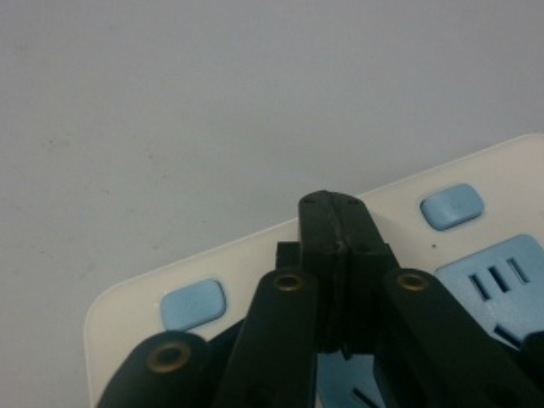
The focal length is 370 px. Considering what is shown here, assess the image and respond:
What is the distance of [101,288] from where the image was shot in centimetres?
14.5

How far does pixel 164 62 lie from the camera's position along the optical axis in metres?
0.201

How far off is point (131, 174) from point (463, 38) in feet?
0.590

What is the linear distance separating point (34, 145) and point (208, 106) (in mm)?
84

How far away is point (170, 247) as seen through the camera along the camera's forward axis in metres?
0.150

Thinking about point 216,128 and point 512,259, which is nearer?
point 512,259

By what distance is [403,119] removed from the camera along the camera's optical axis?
0.167 meters

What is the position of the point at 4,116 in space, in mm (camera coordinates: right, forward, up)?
(-134, 194, 44)

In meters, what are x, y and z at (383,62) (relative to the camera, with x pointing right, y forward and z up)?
(0.057, 0.185, 0.073)

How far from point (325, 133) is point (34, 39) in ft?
0.595

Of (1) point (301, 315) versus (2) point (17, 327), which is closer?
(1) point (301, 315)

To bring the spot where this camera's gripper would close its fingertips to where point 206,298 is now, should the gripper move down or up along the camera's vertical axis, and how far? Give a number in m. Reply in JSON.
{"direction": "down", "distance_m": 0.020}

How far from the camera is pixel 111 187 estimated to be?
166mm

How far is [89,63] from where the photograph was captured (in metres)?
0.207

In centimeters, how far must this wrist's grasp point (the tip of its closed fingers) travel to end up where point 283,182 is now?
5.0

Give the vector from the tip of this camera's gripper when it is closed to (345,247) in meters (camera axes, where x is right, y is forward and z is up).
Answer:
(0.000, -0.035, -0.003)

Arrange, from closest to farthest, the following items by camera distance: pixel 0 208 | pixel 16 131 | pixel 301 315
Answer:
1. pixel 301 315
2. pixel 0 208
3. pixel 16 131

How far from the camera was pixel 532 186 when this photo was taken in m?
0.113

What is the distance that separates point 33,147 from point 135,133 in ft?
0.161

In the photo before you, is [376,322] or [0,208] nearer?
[376,322]

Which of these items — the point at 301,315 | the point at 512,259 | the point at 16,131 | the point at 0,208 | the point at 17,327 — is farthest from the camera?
the point at 16,131

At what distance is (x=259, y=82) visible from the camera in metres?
0.187

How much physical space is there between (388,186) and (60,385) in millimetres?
130

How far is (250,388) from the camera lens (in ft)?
0.162

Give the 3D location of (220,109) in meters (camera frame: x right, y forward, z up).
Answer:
(-0.025, 0.181, 0.046)

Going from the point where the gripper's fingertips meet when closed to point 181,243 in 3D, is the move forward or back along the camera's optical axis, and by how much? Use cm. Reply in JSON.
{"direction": "forward", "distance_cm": 3.8}

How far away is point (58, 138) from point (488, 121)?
0.662 feet
